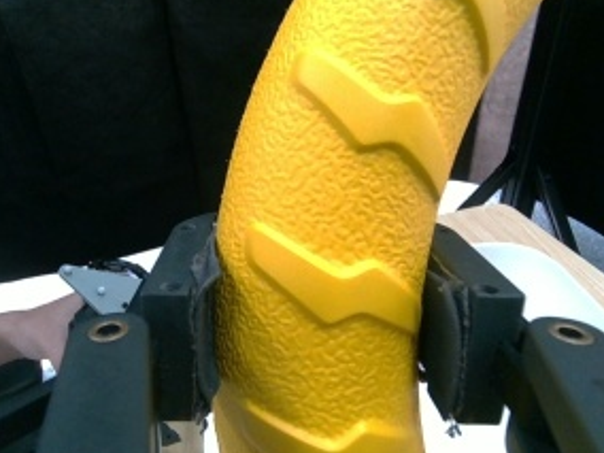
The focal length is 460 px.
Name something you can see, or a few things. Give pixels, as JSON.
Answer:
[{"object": "ring", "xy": [343, 226]}]

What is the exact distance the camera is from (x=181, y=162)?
1.332 meters

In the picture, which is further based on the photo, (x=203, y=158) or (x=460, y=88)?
(x=203, y=158)

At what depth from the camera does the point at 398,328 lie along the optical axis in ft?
0.269

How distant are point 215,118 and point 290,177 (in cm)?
128.4

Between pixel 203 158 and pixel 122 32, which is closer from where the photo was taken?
pixel 122 32

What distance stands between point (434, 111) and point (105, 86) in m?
1.236

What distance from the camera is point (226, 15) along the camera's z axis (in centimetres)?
116.4

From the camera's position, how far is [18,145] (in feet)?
3.763

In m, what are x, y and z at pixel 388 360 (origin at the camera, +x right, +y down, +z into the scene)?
(0.015, 0.024, 0.082)

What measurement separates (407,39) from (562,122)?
1.483 m

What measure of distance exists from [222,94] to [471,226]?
855 mm

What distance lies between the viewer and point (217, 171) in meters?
1.388

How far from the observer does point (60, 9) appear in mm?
1017

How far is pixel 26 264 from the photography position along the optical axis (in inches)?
52.94

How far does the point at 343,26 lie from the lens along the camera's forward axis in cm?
7.3

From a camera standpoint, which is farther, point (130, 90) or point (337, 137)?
point (130, 90)

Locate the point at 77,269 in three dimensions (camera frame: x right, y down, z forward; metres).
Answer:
(-0.164, 0.031, 0.326)
